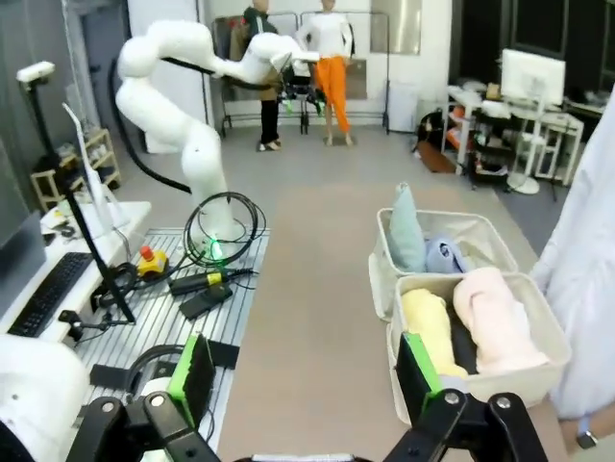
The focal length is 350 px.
Going by depth from the camera, is the dark grey towel near <462, 342> the nearer one relative to point <390, 109>? Yes or no?
Yes
Please tell me the depth of point <382, 128> as seen from the camera.
4.36 metres
Which of the two, point <547, 134> or point <363, 57>, is further from the camera?
Point <363, 57>
Distance, point <536, 70> to the dark grey towel near <462, 342>?
3.03 metres
Compute the depth of point <436, 124> in camera coordinates.
3.52 metres
Say the depth of point <447, 161>.
3.34 metres
Find the depth of point <536, 70>.
2.35 metres
how far away is point <436, 124> from point <363, 57>
1.21 metres
